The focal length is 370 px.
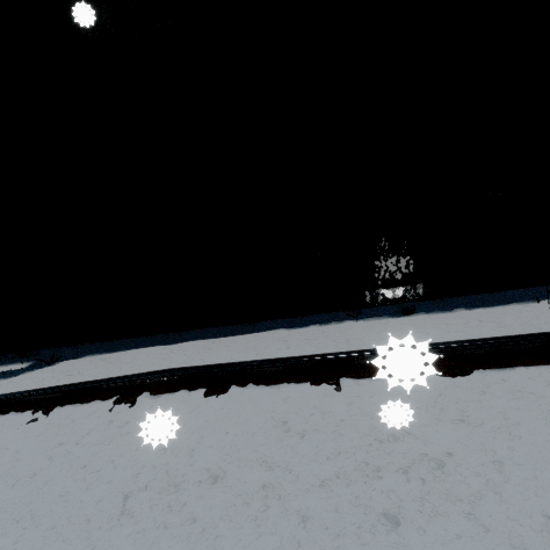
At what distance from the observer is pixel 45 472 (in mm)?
2363

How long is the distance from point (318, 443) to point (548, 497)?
3.57 feet

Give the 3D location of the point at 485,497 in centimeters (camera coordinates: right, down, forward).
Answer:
(92, 98, 157)

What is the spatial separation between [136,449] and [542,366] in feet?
9.03

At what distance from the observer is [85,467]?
2.35m

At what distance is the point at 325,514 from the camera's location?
165 cm

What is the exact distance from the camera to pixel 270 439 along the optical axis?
88.7 inches

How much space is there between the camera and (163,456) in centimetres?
232

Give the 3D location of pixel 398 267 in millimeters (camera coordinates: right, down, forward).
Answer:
(1593, -64, 4874)

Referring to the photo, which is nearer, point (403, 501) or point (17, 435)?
point (403, 501)

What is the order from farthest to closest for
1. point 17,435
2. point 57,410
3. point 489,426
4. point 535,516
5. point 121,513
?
point 57,410 > point 17,435 > point 489,426 > point 121,513 > point 535,516

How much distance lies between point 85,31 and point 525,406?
6320 millimetres

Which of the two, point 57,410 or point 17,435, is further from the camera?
point 57,410

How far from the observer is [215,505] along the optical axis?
1827 mm

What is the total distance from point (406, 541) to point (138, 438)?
189 cm

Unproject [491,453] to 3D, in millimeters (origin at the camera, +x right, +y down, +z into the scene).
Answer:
(1073, 894, 1794)

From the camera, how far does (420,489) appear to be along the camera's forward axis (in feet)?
5.48

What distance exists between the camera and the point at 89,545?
1.70 meters

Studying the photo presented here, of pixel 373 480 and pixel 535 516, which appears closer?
pixel 535 516

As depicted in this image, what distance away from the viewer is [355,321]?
4.04 m

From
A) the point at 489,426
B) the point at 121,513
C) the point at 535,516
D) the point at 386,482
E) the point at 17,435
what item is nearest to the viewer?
the point at 535,516

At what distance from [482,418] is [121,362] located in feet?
11.8

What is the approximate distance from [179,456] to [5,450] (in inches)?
63.7
